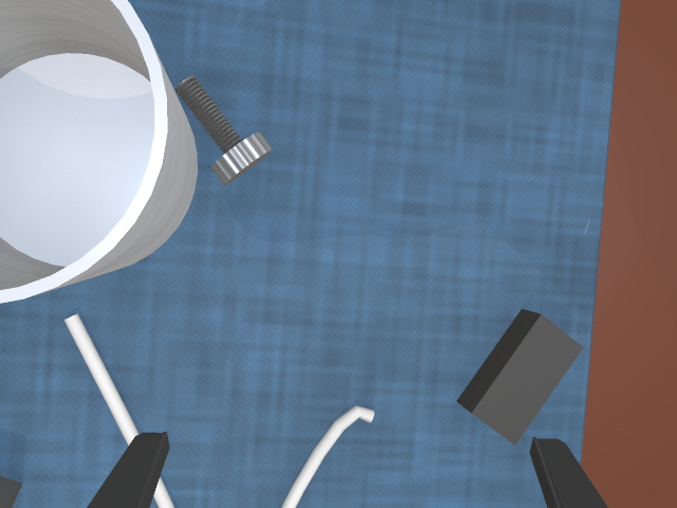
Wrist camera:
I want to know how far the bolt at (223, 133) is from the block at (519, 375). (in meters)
0.158 m
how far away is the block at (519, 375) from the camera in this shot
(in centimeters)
25.1 cm
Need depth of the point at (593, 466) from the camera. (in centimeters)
112.2 cm
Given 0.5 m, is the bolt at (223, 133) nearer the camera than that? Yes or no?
yes
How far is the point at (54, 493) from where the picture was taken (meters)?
0.239 m
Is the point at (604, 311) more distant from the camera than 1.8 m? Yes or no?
no
